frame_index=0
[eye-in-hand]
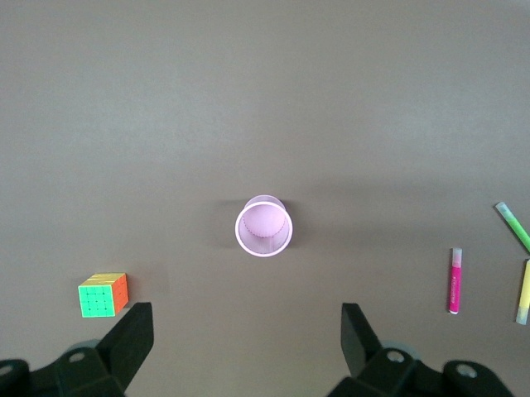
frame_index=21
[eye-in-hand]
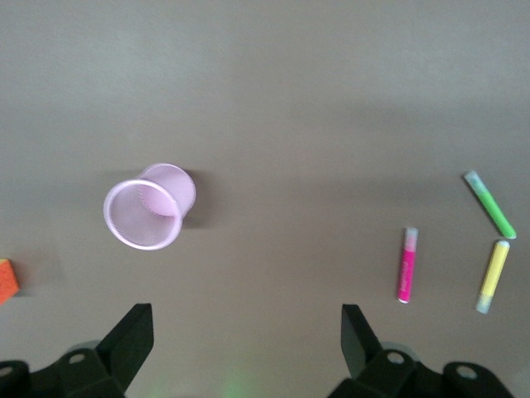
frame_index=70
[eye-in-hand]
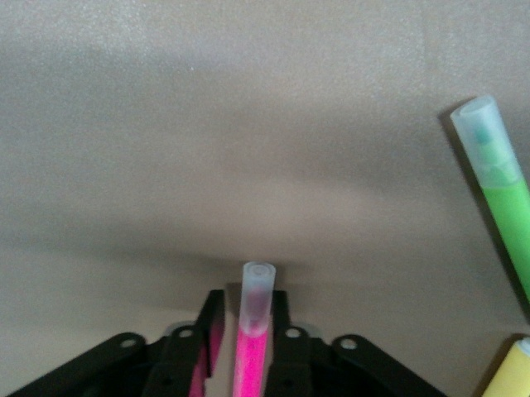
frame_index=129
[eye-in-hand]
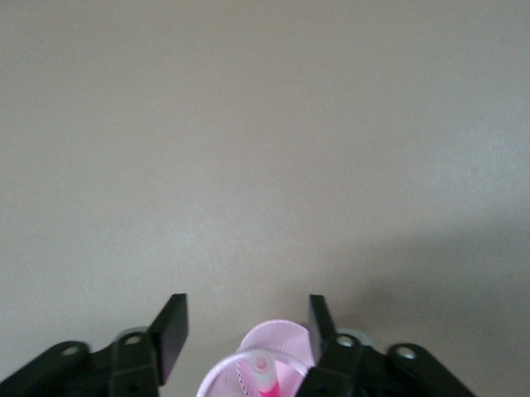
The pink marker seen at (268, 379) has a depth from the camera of 8 inches.
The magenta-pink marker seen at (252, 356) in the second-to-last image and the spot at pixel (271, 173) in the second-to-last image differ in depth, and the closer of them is the spot at pixel (271, 173) in the second-to-last image.
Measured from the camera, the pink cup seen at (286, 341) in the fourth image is 10 inches away.
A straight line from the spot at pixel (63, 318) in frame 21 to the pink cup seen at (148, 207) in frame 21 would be 11 inches long.
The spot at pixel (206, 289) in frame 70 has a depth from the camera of 7 inches.
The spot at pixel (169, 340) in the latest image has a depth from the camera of 5 inches.
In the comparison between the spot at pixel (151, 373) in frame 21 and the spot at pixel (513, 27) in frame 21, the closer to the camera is the spot at pixel (513, 27) in frame 21.
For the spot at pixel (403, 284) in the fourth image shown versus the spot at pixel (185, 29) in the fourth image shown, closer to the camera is the spot at pixel (403, 284) in the fourth image shown.
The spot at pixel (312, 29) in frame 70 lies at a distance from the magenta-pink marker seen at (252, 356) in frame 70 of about 6 inches.
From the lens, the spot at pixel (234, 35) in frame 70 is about 5 inches away.
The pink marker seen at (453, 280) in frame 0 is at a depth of 24 inches.
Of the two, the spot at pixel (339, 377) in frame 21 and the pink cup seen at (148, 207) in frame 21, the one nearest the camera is the pink cup seen at (148, 207) in frame 21.
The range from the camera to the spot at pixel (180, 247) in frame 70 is 6 inches.
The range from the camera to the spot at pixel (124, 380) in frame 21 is 5 inches.
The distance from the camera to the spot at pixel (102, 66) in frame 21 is 16 inches.
